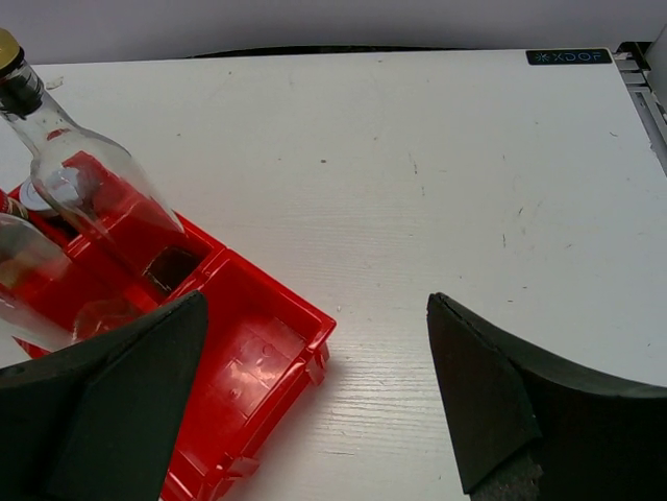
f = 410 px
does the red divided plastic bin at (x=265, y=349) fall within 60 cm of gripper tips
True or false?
true
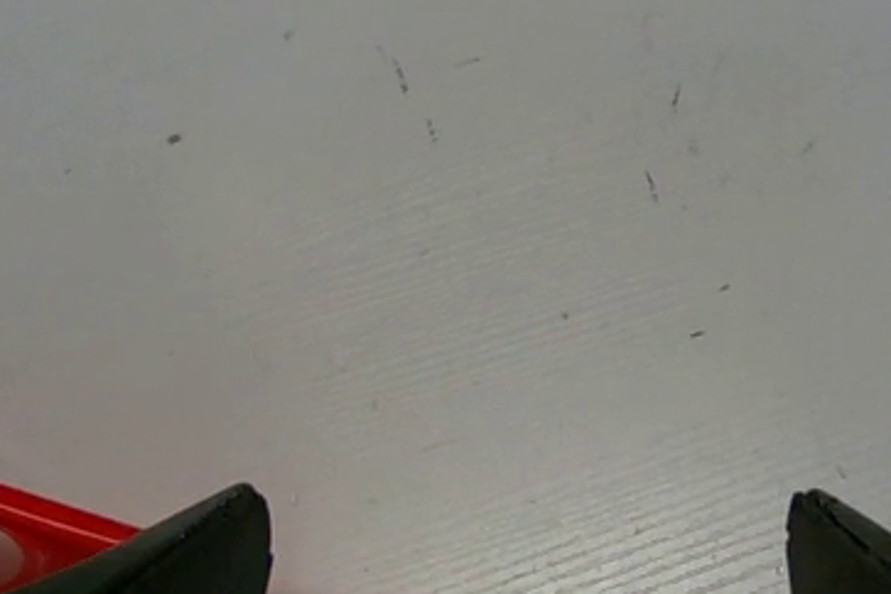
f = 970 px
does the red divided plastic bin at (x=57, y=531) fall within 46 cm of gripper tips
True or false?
true
